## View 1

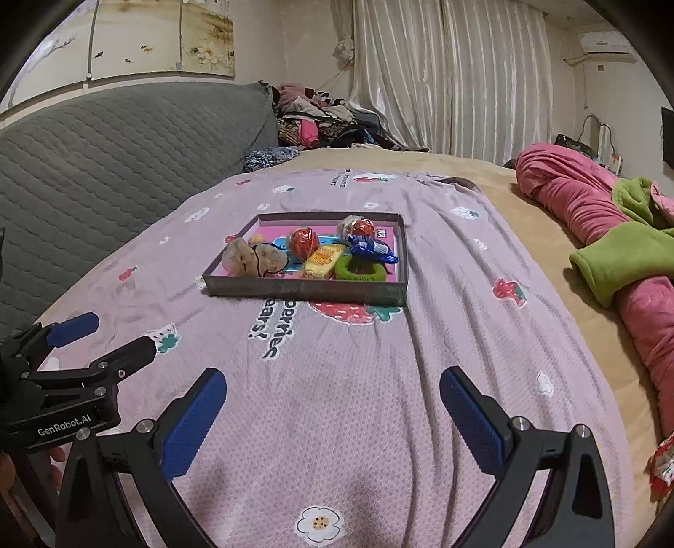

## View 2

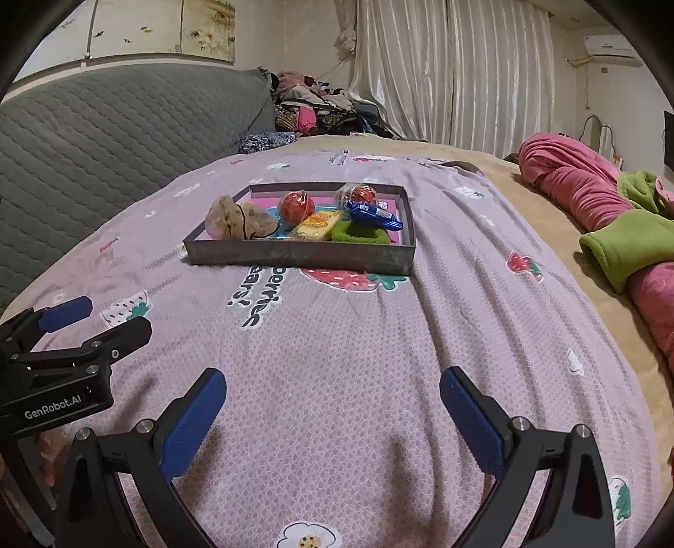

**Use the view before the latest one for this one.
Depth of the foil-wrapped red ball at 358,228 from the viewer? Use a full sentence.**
From where the picture was taken, the foil-wrapped red ball at 358,228 is about 41.2 cm away.

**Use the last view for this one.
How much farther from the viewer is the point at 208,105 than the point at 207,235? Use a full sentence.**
The point at 208,105 is farther from the camera than the point at 207,235 by 50.5 cm.

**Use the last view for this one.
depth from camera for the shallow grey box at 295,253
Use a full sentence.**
The camera is separated from the shallow grey box at 295,253 by 29.4 cm.

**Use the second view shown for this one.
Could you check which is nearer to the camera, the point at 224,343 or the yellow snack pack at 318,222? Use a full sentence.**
Checking the point at 224,343 against the yellow snack pack at 318,222, the one with less depth is the point at 224,343.

